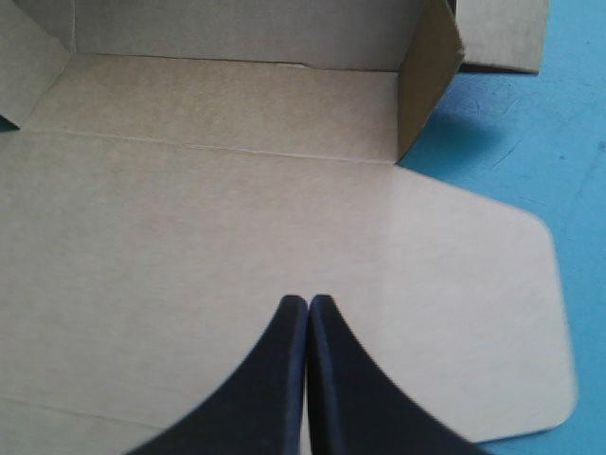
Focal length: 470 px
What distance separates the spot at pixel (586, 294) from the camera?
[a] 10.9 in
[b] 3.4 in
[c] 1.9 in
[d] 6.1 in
[a]
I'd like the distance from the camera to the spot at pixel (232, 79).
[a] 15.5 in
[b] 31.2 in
[a]
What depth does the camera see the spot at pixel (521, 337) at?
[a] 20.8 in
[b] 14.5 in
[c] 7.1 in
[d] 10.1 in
[d]
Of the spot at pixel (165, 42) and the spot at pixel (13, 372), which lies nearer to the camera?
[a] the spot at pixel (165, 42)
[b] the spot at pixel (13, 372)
[b]
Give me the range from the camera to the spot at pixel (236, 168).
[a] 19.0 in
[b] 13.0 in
[b]
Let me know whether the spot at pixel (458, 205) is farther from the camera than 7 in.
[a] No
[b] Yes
[b]
